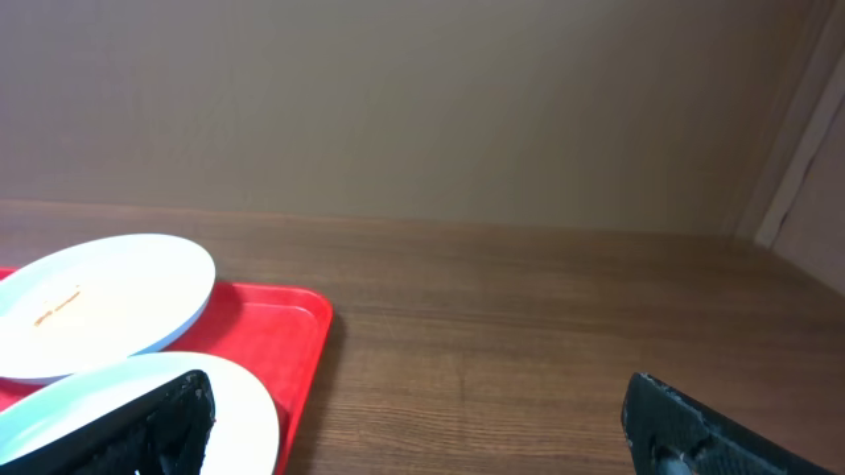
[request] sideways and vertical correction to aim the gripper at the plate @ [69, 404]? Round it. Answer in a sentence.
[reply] The offset is 9 inches to the left and 6 inches down.
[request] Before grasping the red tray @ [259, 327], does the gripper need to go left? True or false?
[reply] true
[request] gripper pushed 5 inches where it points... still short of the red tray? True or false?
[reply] true
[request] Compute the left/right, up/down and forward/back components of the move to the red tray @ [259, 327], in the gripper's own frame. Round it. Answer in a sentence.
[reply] Using the gripper's own axes, the move from the fingertips to the red tray @ [259, 327] is 6 inches to the left, 6 inches down and 9 inches forward.
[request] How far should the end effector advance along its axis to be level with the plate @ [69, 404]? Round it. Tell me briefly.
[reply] 5 inches along the approach axis.
